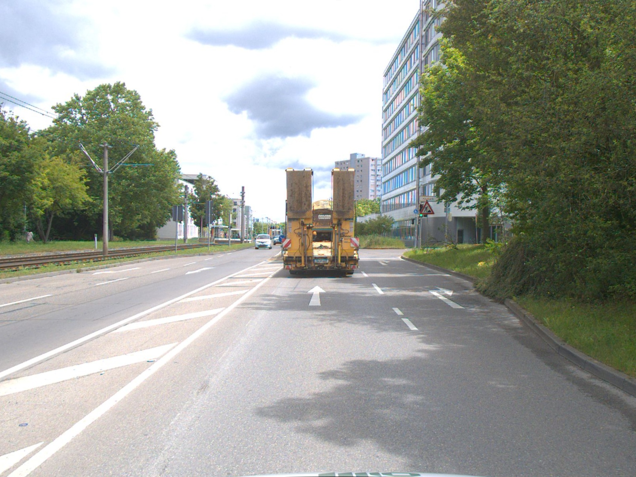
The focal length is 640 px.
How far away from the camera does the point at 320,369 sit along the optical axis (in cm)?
727

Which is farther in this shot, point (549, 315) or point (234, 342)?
point (549, 315)

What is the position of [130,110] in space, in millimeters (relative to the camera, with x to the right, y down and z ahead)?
(-21872, -14295, 75656)

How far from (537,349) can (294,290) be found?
27.4ft

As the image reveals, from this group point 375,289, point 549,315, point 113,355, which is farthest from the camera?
point 375,289

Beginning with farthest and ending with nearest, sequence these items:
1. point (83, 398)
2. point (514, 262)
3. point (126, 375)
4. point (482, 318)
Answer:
1. point (514, 262)
2. point (482, 318)
3. point (126, 375)
4. point (83, 398)

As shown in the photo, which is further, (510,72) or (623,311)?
(510,72)

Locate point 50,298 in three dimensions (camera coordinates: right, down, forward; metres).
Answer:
(-5.92, 1.26, 14.39)

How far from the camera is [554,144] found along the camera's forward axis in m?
10.2

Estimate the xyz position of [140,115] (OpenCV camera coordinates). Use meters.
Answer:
(-20.49, -13.56, 74.56)

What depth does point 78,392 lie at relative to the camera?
6071 millimetres

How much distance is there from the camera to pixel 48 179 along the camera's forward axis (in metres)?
49.3

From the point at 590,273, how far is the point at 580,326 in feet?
7.86

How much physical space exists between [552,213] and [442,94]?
50.6 feet

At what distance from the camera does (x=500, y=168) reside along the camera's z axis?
1417 centimetres

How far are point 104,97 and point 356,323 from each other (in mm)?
69896

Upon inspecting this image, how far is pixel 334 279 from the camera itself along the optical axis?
19550 millimetres

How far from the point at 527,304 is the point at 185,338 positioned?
6.60 meters

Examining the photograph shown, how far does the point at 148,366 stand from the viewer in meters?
7.32

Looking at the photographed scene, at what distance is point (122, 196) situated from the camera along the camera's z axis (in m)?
80.7

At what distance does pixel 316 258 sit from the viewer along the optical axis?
21380 mm

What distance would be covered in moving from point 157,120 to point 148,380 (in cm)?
7458

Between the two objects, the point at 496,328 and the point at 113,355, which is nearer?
the point at 113,355
